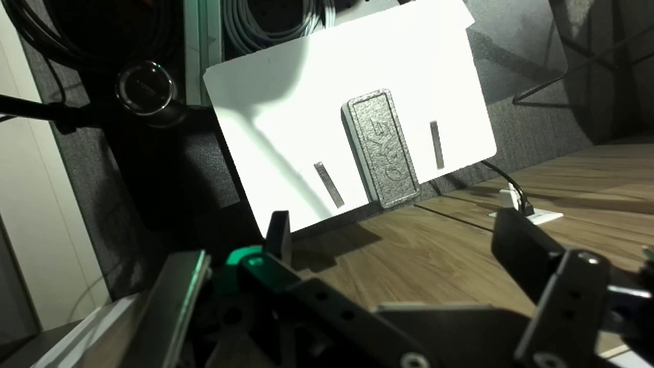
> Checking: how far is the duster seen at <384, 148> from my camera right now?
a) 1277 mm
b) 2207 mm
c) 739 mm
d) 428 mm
d) 428 mm
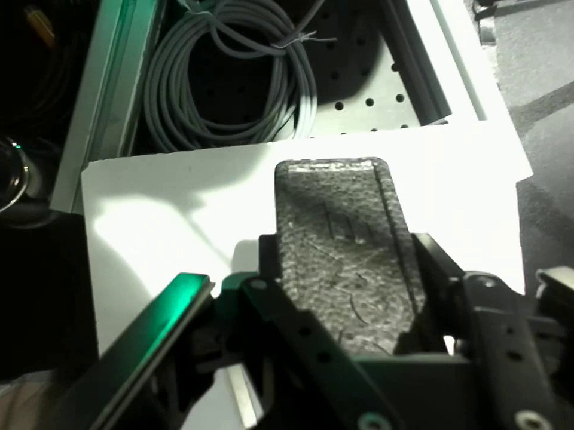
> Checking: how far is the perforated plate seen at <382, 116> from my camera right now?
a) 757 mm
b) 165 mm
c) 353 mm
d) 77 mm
c) 353 mm
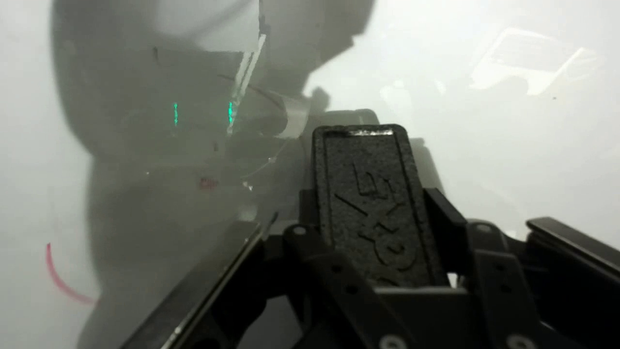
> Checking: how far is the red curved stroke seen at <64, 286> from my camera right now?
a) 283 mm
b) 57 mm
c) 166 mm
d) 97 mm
c) 166 mm
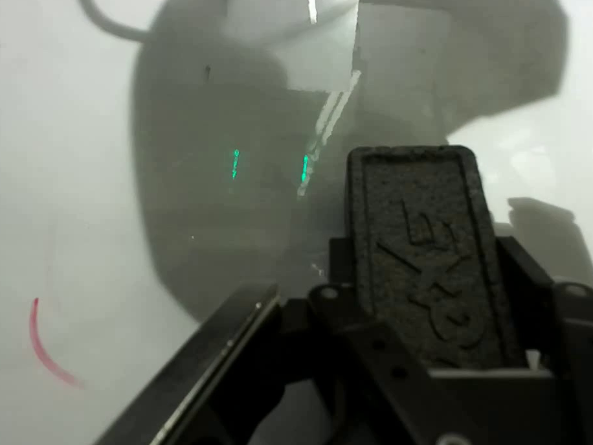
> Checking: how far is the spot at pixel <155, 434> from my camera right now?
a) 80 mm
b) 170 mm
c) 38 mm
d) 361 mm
a) 80 mm
